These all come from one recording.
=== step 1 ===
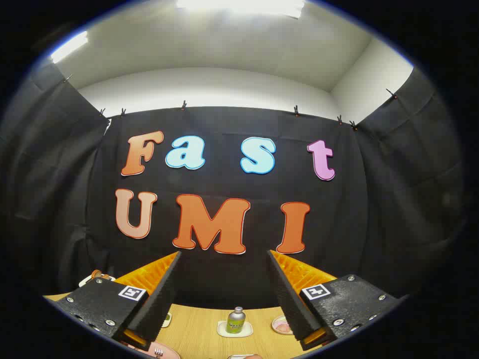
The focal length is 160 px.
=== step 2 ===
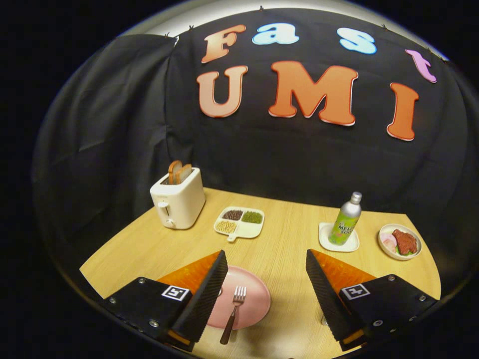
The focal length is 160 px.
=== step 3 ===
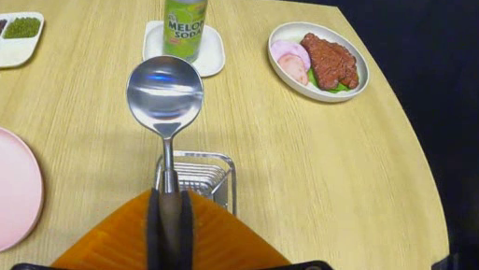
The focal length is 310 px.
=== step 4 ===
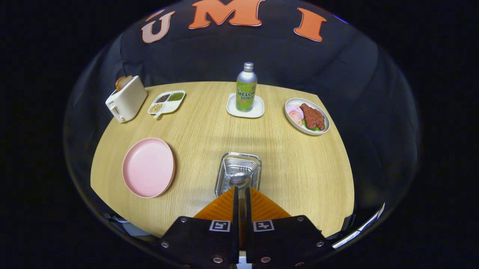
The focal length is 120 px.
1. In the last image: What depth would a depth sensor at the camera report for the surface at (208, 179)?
29.1 cm
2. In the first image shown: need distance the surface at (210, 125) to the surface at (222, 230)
68.4 cm
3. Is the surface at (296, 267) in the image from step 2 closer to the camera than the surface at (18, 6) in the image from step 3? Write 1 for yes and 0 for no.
1
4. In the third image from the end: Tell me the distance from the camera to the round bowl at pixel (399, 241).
30.2 cm
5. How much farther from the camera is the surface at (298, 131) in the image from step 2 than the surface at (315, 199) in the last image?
34.3 cm
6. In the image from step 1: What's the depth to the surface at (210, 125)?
93.3 cm
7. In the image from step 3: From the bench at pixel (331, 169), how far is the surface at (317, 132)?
7.2 cm
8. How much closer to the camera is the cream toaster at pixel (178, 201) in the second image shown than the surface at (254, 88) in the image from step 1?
141.8 cm
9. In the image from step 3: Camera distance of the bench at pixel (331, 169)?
43.2 cm
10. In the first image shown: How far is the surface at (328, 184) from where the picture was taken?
82.8 cm
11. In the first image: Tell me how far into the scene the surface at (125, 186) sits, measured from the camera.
77.0 cm
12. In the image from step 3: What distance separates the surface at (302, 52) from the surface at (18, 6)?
61.7 cm
